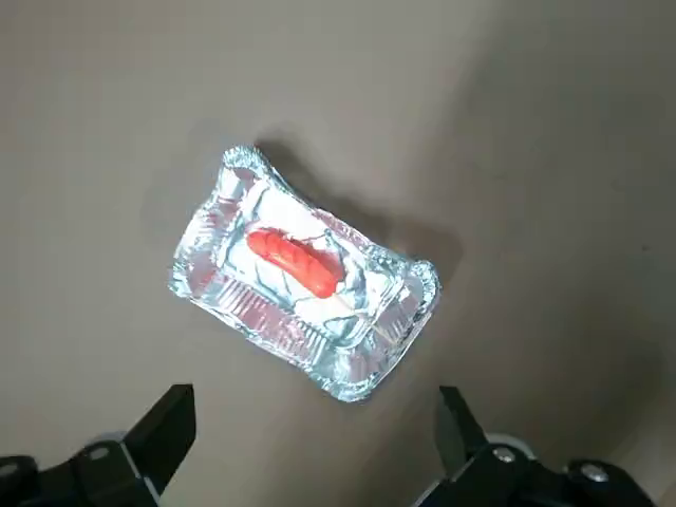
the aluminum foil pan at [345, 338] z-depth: 408 millimetres
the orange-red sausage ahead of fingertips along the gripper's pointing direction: 242 millimetres
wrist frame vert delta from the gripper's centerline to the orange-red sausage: up: 33 millimetres
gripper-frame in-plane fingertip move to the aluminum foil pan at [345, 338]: right: 10 millimetres; down: 60 millimetres
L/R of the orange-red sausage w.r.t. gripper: left
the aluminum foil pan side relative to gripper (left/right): right
